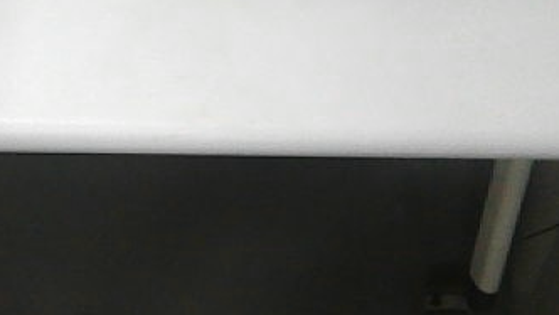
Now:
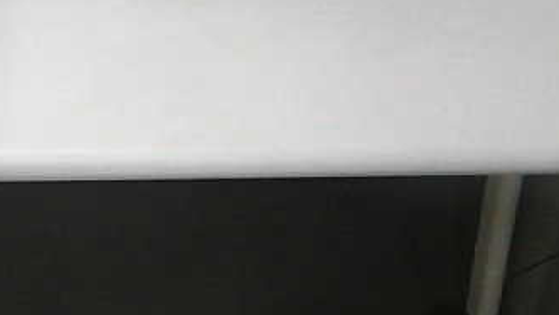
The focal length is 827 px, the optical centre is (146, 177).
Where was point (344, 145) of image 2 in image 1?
[378, 123]
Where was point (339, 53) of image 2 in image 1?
[376, 20]
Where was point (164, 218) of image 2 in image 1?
[166, 168]
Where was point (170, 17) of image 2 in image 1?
out of view
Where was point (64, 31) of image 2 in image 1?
out of view
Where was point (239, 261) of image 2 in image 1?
[242, 215]
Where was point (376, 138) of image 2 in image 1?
[413, 116]
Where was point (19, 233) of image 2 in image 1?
[18, 180]
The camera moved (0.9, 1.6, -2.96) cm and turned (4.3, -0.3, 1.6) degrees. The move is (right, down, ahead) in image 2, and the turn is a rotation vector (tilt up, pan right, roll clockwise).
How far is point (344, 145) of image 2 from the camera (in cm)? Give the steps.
Same point in image 1: (378, 123)
Lens distortion: small
Corrected for the turn = (378, 123) rotated by (-4.3, 0.3, -1.6) degrees = (381, 179)
Shift in x = 381 - 344 = 37 px
Pixels from centre = 381 - 146 = 235 px
Depth = (focal length × move right - pixels from centre × move ahead) / shift = (827 × 0.9 - 235 × (-2.96)) / 37 = (744.3 - (-695.6)) / 37 = 1439.9 / 37 = 38.9 cm
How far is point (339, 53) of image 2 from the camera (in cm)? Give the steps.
Same point in image 1: (376, 20)
Lens distortion: small
Corrected for the turn = (376, 20) rotated by (-4.3, 0.3, -1.6) degrees = (374, 77)
Shift in x = 374 - 339 = 35 px
Pixels from centre = 374 - 146 = 228 px
Depth = (focal length × move right - pixels from centre × move ahead) / shift = (827 × 0.9 - 228 × (-2.96)) / 35 = (744.3 - (-674.88)) / 35 = 1419.18 / 35 = 40.5 cm
